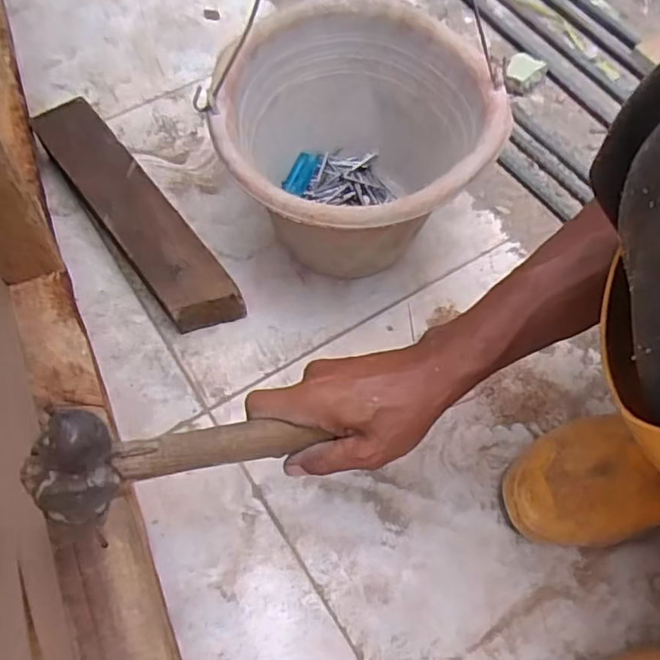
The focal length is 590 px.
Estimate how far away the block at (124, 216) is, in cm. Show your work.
Edges: (56, 107), (220, 324)
True size ≈ 28.1 cm
Apparent size = sqrt((220 - 56)^2 + (324 - 107)^2) = 272 px
Distance = focal length * true size / apparent size = 590 * 28.1 / 272 = 61.0 cm
